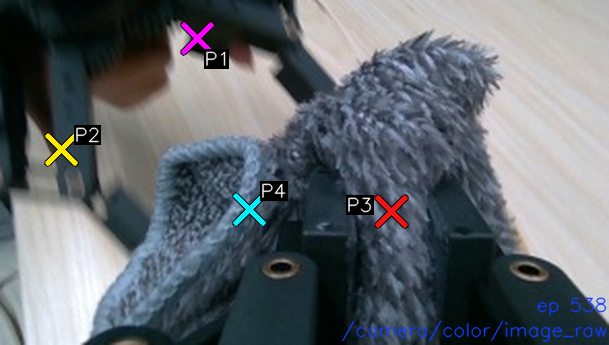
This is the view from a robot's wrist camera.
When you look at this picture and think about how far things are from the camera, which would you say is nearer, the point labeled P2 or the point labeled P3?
The point labeled P3
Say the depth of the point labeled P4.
3.6 inches
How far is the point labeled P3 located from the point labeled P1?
5.2 inches
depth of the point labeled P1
7.1 inches
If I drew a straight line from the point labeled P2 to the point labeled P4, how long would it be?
3.4 inches
